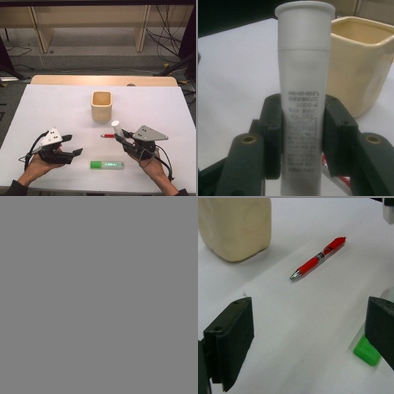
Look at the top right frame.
Given the white tube at [304, 100] and the spot at pixel [390, 86], return the one closer to the camera.
A. the white tube at [304, 100]
B. the spot at pixel [390, 86]
A
Can you tell how far the spot at pixel [283, 108] is from the camera?
A. 8.4cm
B. 3.6cm
C. 5.5cm
A
Of the spot at pixel [366, 95] and the spot at pixel [301, 40], which one is farther from the camera?
A. the spot at pixel [301, 40]
B. the spot at pixel [366, 95]
B
What depth does the camera see the spot at pixel [223, 66] at?
A. 67.6cm
B. 20.1cm
C. 36.8cm
D. 124.2cm
C
Not the pixel distance, the real one: how far is the spot at pixel [205, 120] from the white tube at [304, 100]?
A. 94.3cm
B. 35.6cm
C. 21.9cm
D. 57.9cm
C
I'd like to know which is nearer the camera: the spot at pixel [199, 178] or the spot at pixel [205, 120].
A. the spot at pixel [205, 120]
B. the spot at pixel [199, 178]
B
